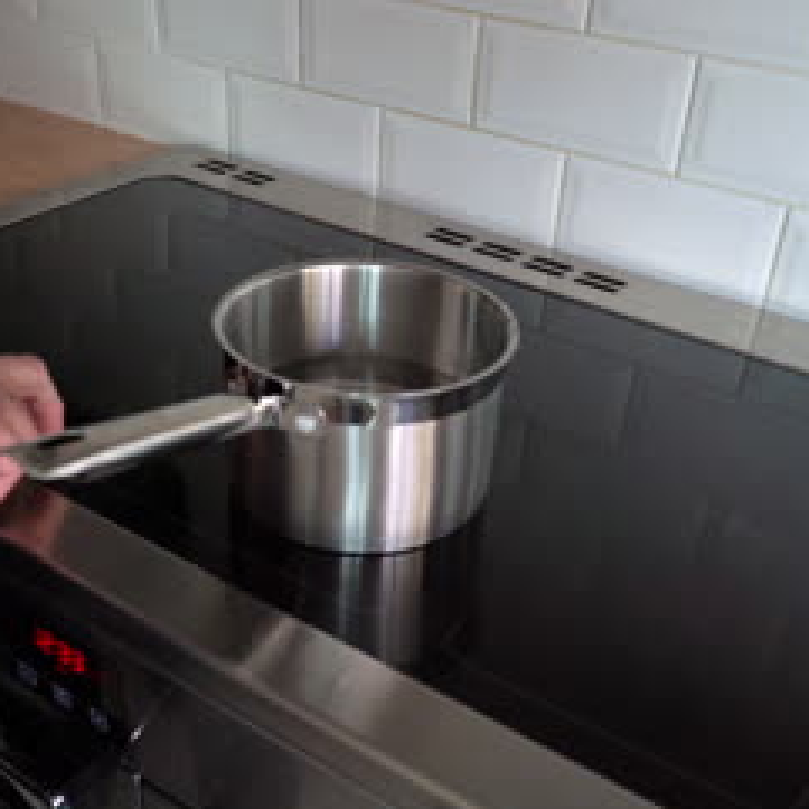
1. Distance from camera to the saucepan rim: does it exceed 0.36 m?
Yes.
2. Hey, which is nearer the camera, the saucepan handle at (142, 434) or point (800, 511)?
The saucepan handle at (142, 434).
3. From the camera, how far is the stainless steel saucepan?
About 0.65 m.
